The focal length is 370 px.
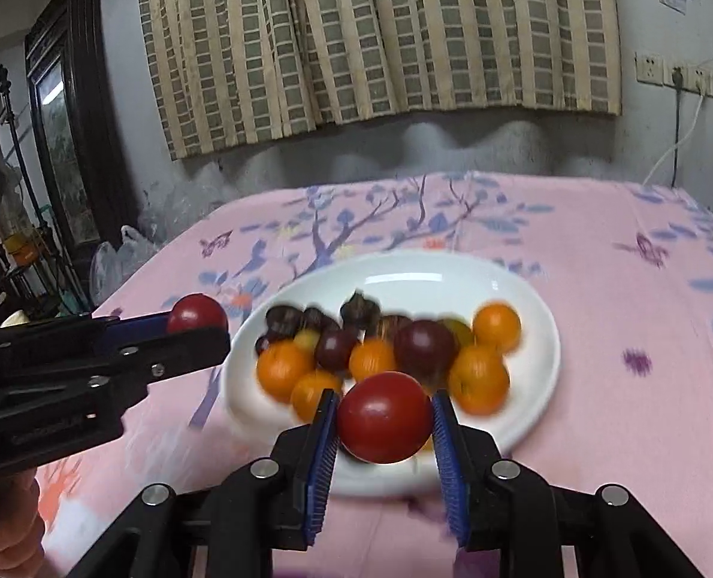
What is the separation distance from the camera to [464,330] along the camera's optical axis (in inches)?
9.58

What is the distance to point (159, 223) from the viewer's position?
1.201m

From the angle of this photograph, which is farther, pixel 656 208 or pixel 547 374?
pixel 656 208

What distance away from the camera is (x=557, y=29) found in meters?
0.583

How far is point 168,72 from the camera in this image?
3.328ft

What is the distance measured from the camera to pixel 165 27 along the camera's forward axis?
91.7cm

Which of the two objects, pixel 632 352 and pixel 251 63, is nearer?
pixel 632 352

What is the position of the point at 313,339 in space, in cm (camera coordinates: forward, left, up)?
(28.5, 3.4, -3.9)

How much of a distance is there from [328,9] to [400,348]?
0.866 metres

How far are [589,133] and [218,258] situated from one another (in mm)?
951

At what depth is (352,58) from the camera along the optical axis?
2.547 ft

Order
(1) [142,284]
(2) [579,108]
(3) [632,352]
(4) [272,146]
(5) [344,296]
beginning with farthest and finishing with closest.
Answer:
(4) [272,146], (2) [579,108], (1) [142,284], (5) [344,296], (3) [632,352]

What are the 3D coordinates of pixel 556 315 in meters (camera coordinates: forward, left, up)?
(0.286, -0.173, -0.021)

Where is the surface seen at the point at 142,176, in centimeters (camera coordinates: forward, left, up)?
(139.6, 96.3, 51.0)

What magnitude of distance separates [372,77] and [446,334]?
0.808 meters

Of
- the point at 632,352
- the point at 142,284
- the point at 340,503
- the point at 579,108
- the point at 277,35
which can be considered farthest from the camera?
the point at 277,35

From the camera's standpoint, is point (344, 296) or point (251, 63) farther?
point (251, 63)

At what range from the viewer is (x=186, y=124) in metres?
1.121

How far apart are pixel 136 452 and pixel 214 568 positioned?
275mm

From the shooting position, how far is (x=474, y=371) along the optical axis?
206mm

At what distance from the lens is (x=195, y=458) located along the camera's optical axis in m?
0.239

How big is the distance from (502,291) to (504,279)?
0.011 m

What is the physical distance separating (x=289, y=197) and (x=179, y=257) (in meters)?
0.227
